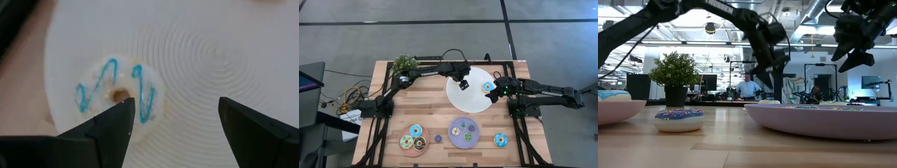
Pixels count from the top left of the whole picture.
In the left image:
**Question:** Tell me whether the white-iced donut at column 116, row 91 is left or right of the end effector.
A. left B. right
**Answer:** A

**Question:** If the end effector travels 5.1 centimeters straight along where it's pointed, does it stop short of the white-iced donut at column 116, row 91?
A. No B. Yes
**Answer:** A

